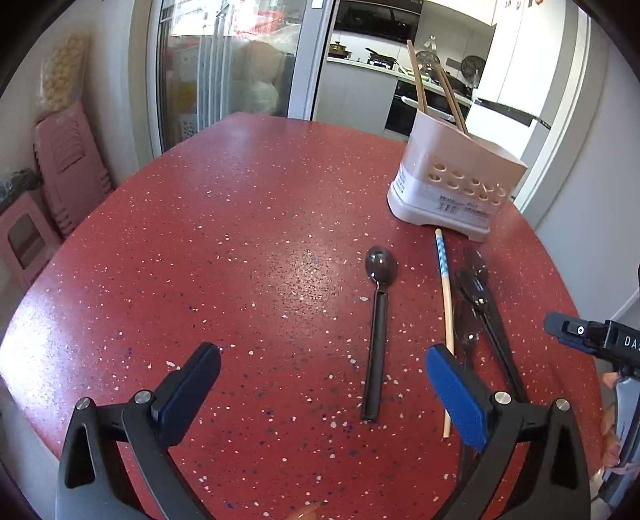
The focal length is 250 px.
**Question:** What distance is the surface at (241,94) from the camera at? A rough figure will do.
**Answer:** The z-distance from the camera to the surface at (241,94) is 0.65 m.

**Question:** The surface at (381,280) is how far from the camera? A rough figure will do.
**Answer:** The distance between the camera and the surface at (381,280) comes out to 0.24 m.

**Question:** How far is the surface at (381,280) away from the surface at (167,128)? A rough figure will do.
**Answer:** The actual distance between the surface at (381,280) and the surface at (167,128) is close to 1.14 m.

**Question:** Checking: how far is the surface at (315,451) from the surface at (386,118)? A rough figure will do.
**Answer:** The distance from the surface at (315,451) to the surface at (386,118) is 2.16 m.

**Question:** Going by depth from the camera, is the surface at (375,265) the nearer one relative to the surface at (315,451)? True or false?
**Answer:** False

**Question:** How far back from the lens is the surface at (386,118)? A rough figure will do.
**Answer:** The camera is separated from the surface at (386,118) by 1.70 m.

